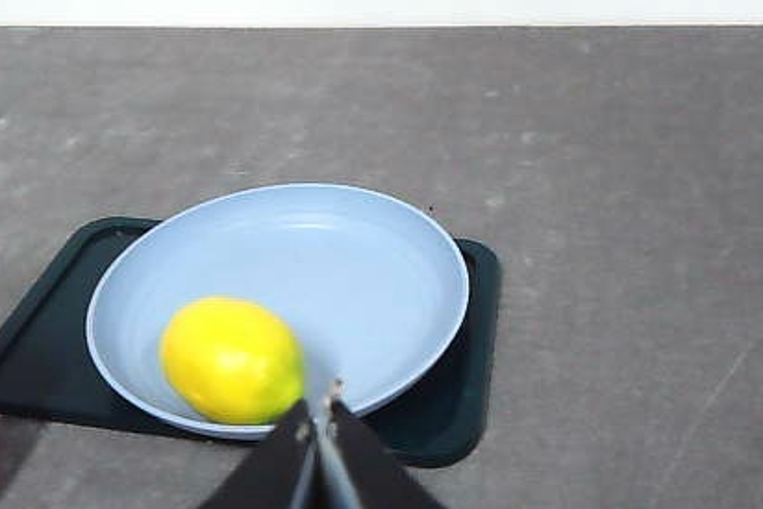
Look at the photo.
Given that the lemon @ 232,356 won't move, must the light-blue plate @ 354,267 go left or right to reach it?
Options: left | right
left
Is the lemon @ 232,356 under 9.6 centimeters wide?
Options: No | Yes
Yes
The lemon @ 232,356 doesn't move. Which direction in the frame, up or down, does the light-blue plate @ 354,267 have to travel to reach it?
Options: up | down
down
